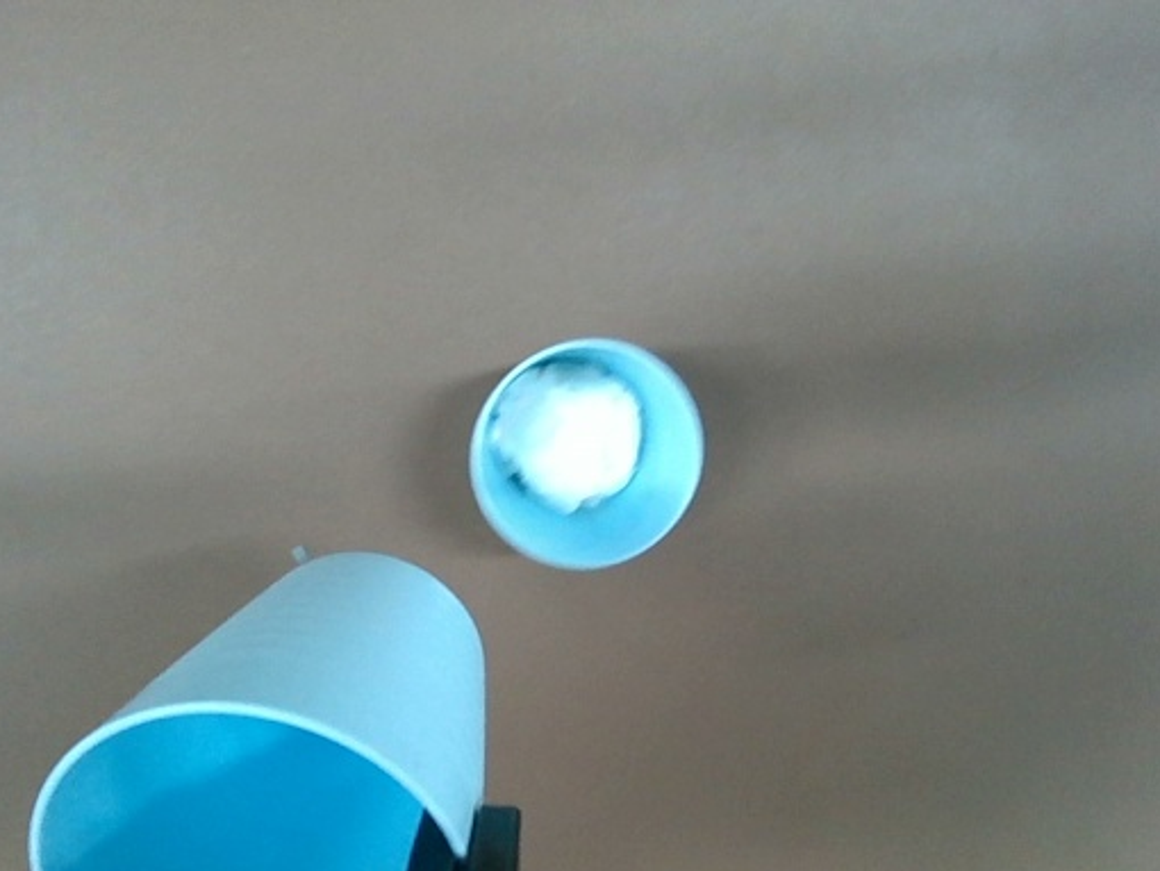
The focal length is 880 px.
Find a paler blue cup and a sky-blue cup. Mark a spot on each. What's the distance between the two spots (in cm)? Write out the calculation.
Paler blue cup: at (258, 790), depth ~ 20.6 cm
Sky-blue cup: at (612, 533), depth ~ 32.1 cm
Offset across the image ~ 11.3 cm
Depth offset = 32.1 - 20.6 = 11.5 cm
Distance = sqrt(offset across the image**2 + depth offset**2) = sqrt(11.3**2 + 11.5**2) = 16.1 cm
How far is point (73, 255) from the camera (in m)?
0.34
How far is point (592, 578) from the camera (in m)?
0.39
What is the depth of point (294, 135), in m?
0.33
